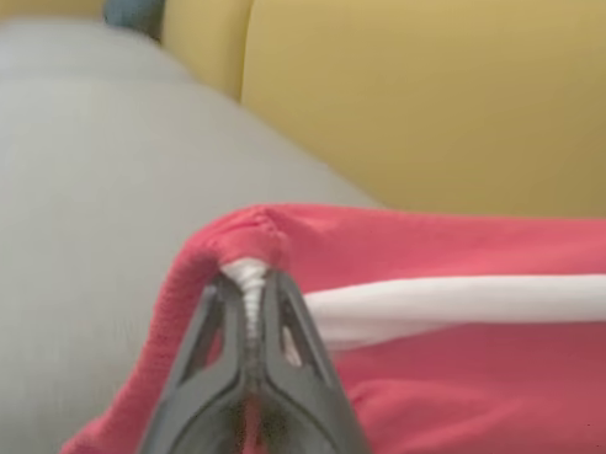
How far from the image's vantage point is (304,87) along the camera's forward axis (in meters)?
1.181

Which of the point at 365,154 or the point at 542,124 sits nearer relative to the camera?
the point at 542,124

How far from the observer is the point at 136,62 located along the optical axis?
156.3 centimetres

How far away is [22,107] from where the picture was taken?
1.017 metres

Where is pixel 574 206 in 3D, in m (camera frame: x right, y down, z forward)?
(0.268, -0.021, 0.621)

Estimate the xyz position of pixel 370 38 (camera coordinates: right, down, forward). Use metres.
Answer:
(0.103, -0.296, 0.963)

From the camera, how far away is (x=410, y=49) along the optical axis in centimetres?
86.5

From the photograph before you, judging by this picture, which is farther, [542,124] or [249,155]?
[249,155]

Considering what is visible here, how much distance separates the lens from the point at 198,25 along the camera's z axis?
1.767 meters

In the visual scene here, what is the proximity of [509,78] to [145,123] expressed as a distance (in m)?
0.562

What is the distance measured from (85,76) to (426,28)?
79.4cm

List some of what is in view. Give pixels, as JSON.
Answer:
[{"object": "red cloth garment", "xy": [543, 396]}]

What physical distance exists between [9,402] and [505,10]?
656 millimetres

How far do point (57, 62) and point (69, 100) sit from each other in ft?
1.537

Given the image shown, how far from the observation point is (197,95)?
4.178 feet

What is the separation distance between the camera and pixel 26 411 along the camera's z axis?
401 mm

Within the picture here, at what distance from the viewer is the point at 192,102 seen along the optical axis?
118.9 cm
